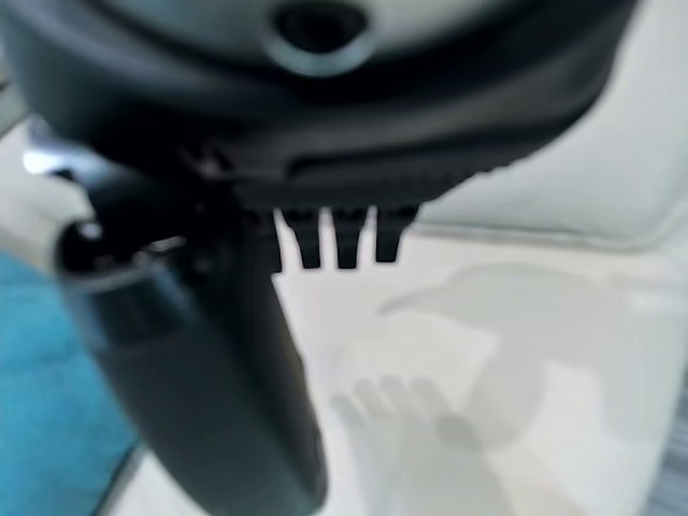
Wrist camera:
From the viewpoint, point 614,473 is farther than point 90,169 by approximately 14.7 cm.
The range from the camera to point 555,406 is 22.2 cm.
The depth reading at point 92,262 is 6.4 cm.
